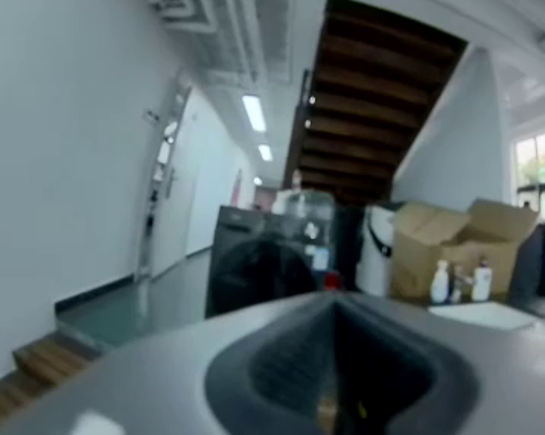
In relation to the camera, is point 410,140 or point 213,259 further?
point 410,140

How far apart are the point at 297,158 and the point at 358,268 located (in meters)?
1.377

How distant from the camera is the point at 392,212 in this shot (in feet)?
5.706

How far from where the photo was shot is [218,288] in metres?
1.190

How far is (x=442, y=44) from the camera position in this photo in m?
1.225

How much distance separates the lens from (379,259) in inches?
69.62

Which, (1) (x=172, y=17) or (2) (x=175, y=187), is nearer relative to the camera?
(1) (x=172, y=17)

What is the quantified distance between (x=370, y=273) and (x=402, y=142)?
1.482m

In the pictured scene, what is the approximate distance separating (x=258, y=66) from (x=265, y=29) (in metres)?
0.398

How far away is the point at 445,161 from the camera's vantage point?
1680 mm

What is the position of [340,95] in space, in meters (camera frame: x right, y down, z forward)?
(0.616, -1.182, 1.932)

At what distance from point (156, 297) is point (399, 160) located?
2.842 meters

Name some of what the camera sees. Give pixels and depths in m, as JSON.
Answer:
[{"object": "washing machine", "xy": [254, 266], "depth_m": 1.159}]

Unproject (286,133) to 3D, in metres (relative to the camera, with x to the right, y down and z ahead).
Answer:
(0.237, -1.616, 4.217)

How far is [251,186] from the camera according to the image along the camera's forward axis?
5035 millimetres

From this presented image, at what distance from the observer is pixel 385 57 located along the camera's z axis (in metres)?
1.474

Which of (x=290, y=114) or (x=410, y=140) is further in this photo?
(x=290, y=114)

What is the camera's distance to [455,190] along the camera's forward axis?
1528 millimetres
